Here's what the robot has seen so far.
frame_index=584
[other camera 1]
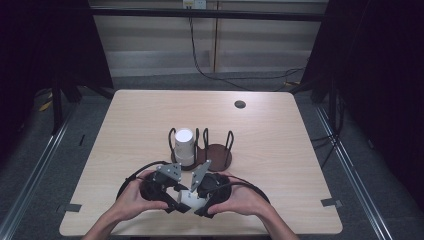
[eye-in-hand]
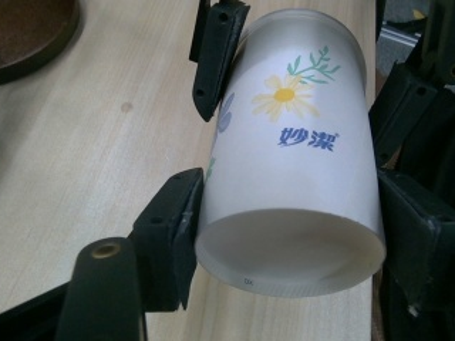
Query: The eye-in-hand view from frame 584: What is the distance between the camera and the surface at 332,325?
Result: About 148 mm.
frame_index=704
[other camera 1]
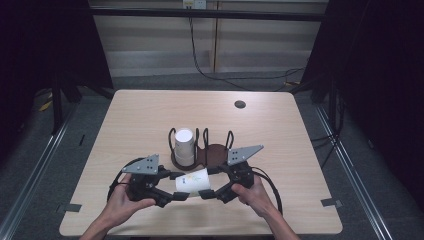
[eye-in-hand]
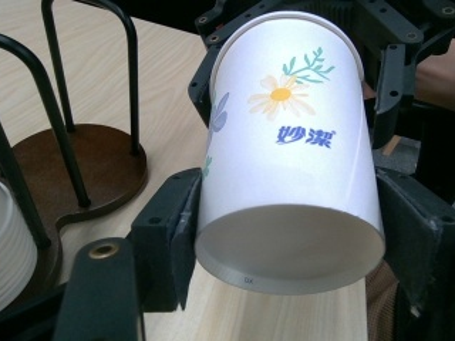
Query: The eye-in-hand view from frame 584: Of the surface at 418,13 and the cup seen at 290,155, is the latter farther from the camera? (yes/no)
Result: No
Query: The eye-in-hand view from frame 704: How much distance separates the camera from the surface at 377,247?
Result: That's 71 mm.
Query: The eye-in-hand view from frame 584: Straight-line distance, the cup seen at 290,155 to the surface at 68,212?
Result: Roughly 122 mm in a straight line.
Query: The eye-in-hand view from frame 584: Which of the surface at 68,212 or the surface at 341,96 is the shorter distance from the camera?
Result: I'd say the surface at 341,96.
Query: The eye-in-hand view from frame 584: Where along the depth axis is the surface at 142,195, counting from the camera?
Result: It's 158 mm away.
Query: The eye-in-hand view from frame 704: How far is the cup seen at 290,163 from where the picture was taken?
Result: 67 mm, roughly.
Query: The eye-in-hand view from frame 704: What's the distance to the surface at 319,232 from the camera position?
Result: 68 mm.
